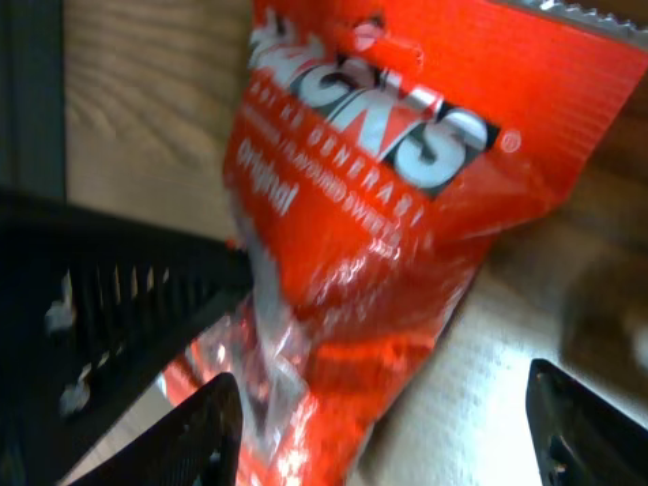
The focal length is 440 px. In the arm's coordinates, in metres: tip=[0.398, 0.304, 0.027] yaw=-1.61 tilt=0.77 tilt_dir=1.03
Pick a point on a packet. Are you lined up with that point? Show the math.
Packet: pixel (429, 108)
Spot straight below the gripper: (456, 362)
Gap right in the image ≈ 0.008 m, ignoring height (the point only appears left of the landing spot because of the viewpoint)
Gap up in the image ≈ 0.062 m
Image right, in the arm's axes = (cos(yaw), sin(yaw)) = (cos(-1.61), sin(-1.61)) = (-0.039, -0.999)
Image up, in the arm's axes = (-sin(yaw), cos(yaw)) = (0.999, -0.039)
Move = gap right × image right + gap up × image up = 0.008 × (-0.039, -0.999) + 0.062 × (0.999, -0.039) = (0.062, -0.010) m
Goal = tip + move = (0.398, 0.304) + (0.062, -0.010) = (0.460, 0.294) m
Distance to move = √(0.062² + (-0.010)²) = 0.063 m
Lined up (within 0.02 m)? 0.063 ≥ 0.02, so no
